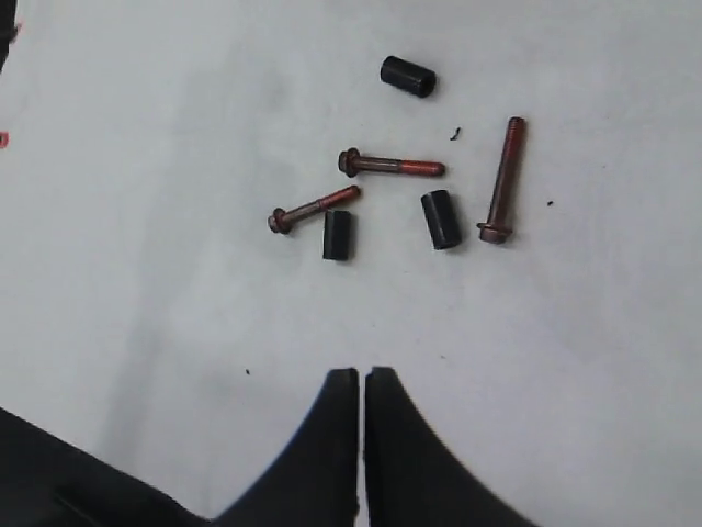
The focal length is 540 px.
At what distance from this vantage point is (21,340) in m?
0.583

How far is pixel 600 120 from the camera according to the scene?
11.53 inches

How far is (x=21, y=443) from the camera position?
572 mm

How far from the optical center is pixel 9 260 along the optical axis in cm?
60.5

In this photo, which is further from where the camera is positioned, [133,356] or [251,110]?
[133,356]

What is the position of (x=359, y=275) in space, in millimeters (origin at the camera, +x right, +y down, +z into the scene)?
(-1, 24, 366)

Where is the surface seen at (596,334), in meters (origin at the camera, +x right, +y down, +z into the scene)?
(0.124, 0.050, 0.286)

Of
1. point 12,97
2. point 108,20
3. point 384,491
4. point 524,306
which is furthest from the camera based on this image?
point 12,97

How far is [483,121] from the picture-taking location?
0.327 metres

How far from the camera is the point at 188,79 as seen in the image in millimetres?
469

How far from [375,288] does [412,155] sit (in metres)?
0.091

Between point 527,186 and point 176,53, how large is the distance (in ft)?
1.105

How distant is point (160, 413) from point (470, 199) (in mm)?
323

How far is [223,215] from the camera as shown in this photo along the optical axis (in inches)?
17.21

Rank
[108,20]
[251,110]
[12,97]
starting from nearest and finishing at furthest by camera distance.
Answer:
[251,110] < [108,20] < [12,97]

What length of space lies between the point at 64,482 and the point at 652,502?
0.517m

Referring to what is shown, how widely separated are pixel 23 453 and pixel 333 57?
1.712 ft

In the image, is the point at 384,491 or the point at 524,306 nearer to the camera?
the point at 384,491

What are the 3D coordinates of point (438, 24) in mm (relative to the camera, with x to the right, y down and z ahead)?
(50, -139, 348)

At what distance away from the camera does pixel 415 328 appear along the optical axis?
34.1 cm

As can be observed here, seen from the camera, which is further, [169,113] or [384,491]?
[169,113]

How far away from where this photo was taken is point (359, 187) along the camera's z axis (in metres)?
0.371

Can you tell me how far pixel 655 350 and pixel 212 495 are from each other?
338 mm
